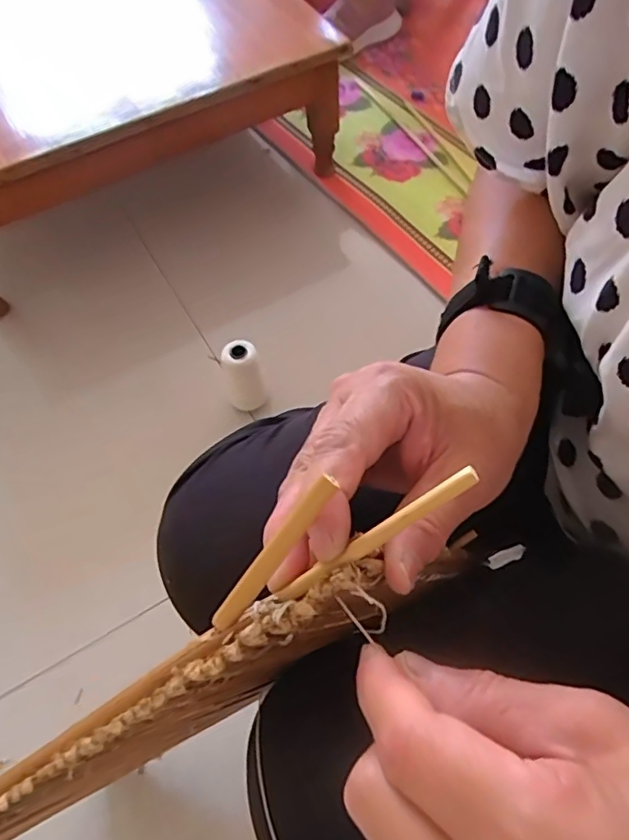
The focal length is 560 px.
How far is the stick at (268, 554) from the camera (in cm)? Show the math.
Edges: (331, 478), (216, 630)
Real span ≈ 5.9 cm
Apparent span = √((331 - 216)² + (630 - 478)²) = 191 px
Depth = focal length · real span / apparent span = 560 · 5.9 / 191 = 17.3 cm
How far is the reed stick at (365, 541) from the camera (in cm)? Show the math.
Edges: (280, 600), (477, 472)
Real span ≈ 7.5 cm
Apparent span = √((477 - 280)² + (600 - 472)²) = 235 px
Depth = focal length · real span / apparent span = 560 · 7.5 / 235 = 17.9 cm
